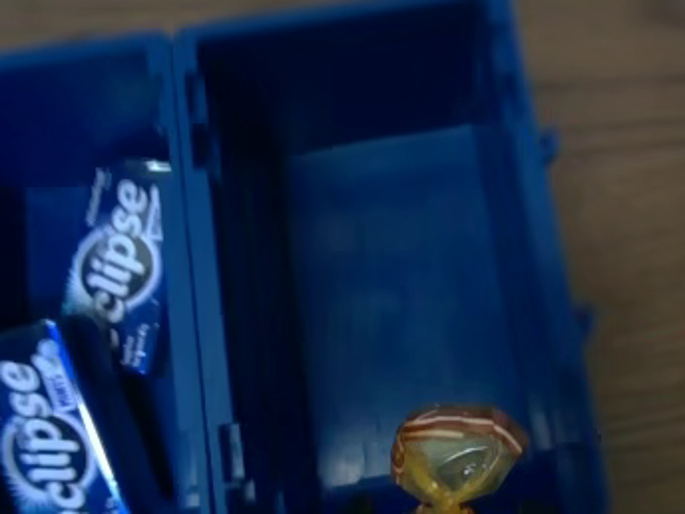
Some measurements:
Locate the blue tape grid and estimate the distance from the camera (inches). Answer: This image doesn't seem to have a blue tape grid in it.
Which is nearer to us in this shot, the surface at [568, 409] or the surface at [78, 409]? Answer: the surface at [568, 409]
